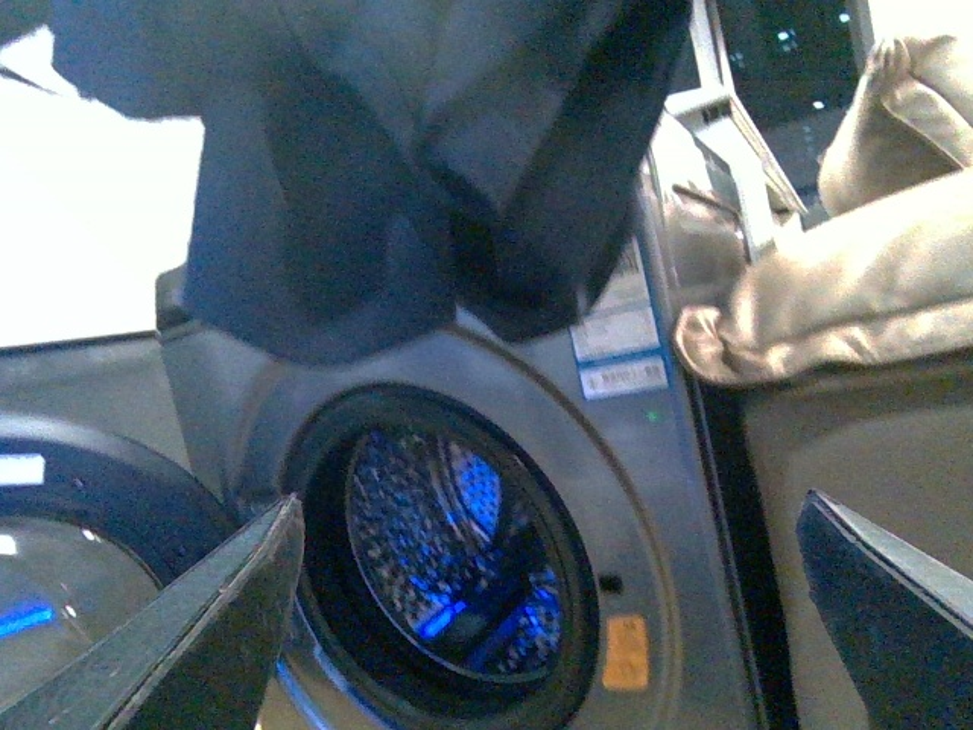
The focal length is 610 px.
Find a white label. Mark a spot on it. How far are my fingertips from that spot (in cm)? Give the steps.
Where the fingertips would meet: pixel (534, 508), depth ~ 10.0 cm
White label: pixel (619, 379), depth ~ 42.8 cm
Ahead = object depth - fingertip depth = 42.8 - 10.0 = 32.8 cm
Right of the fingertips ~ 8.6 cm
Down from the fingertips ~ -1.8 cm
Straight-line distance = sqrt(ahead**2 + right**2 + down**2) = sqrt(32.8**2 + 8.6**2 + (-1.8)**2) = 34.0 cm
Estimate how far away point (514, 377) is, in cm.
47.3
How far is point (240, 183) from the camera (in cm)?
24.3
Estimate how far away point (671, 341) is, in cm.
40.3
